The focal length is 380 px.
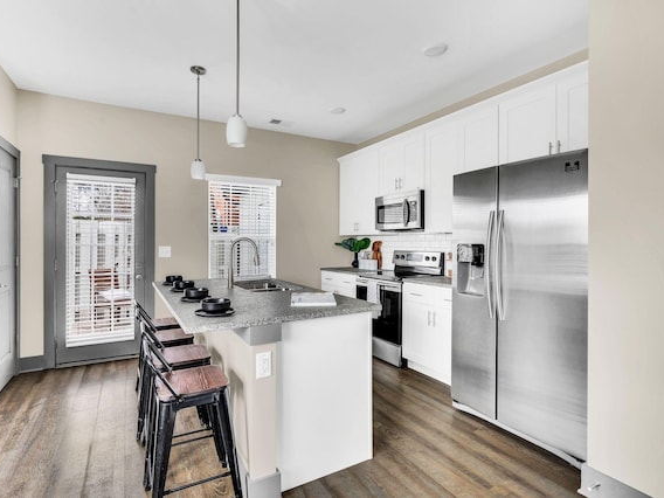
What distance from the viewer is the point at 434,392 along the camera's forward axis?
337 centimetres

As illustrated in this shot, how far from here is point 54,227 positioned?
3844 mm

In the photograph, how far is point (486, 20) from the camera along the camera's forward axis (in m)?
2.58

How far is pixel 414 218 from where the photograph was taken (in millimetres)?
4160

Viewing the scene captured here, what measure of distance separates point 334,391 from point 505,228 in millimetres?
1544

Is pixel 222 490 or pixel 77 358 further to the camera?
pixel 77 358

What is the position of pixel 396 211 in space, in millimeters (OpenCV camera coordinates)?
(745, -439, 4425)

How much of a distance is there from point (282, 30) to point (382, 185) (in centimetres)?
237

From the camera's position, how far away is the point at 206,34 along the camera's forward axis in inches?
107

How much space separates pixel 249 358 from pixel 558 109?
279cm

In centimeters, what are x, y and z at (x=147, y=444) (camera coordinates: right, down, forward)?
(-100, 107, 205)

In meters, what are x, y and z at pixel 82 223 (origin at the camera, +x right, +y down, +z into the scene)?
(-2.67, -0.27, 4.00)

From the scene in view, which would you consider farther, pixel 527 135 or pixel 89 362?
pixel 89 362

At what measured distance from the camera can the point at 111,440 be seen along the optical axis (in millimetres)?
2481

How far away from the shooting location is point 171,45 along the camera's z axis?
286 cm

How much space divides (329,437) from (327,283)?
10.4 ft

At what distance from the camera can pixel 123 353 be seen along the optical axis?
165 inches

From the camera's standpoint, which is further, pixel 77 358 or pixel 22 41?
pixel 77 358

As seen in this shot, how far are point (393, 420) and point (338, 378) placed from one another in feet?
3.14

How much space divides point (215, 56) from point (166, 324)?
217 centimetres

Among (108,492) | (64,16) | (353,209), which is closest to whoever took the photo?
(108,492)

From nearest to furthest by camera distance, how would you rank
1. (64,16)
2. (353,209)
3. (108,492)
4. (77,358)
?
(108,492) < (64,16) < (77,358) < (353,209)

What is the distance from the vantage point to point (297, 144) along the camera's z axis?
17.2 feet
